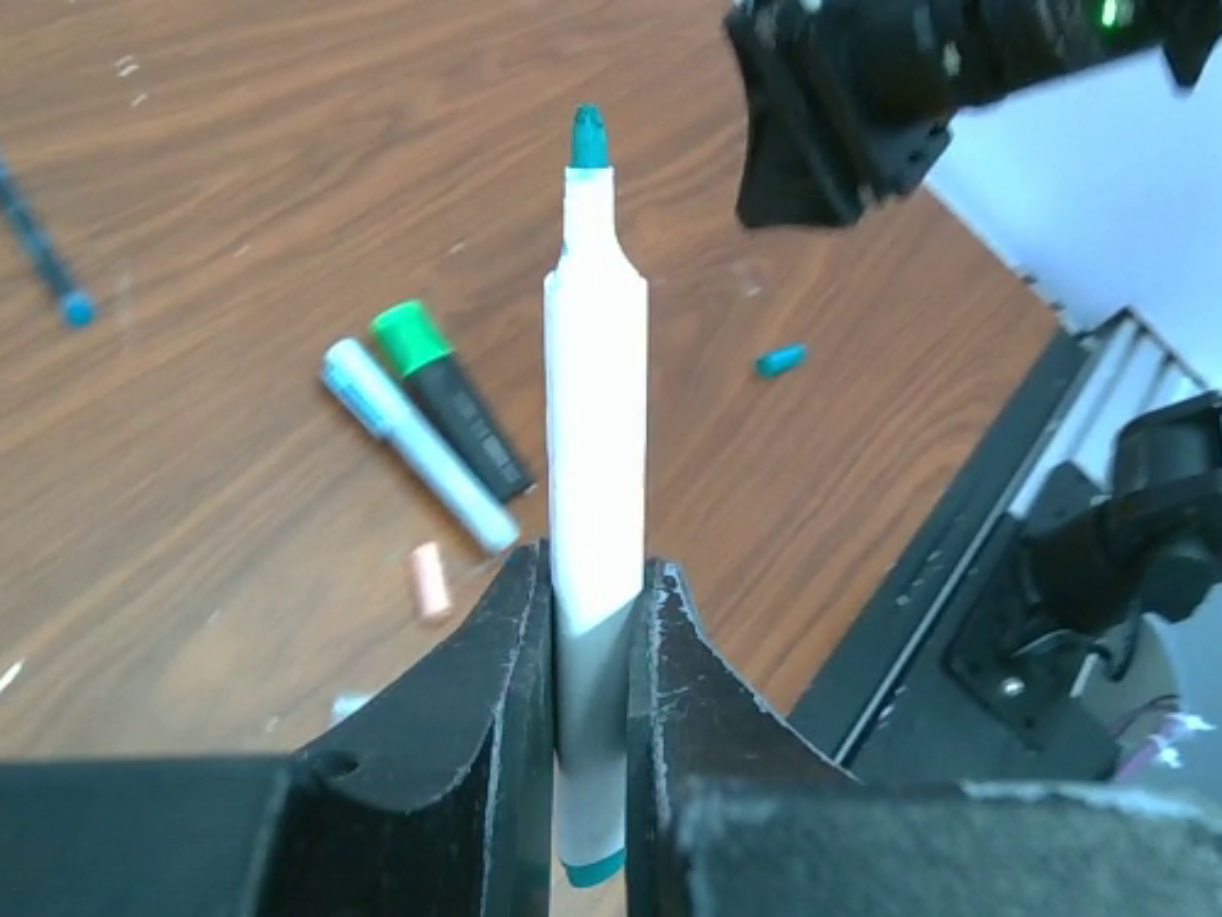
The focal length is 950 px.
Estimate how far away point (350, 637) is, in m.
0.380
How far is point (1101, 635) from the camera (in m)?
0.525
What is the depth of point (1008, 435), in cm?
62.3
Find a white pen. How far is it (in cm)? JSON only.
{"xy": [352, 374], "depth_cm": 41.6}
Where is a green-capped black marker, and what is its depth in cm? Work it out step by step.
Pixel: (428, 367)
Edge pixels: (391, 307), (508, 498)
Apparent size = sqrt((508 - 391)^2 + (498 - 307)^2) = 224 px
True size: about 10.5 cm
Depth = focal length * true size / apparent size = 950 * 10.5 / 224 = 44.5 cm
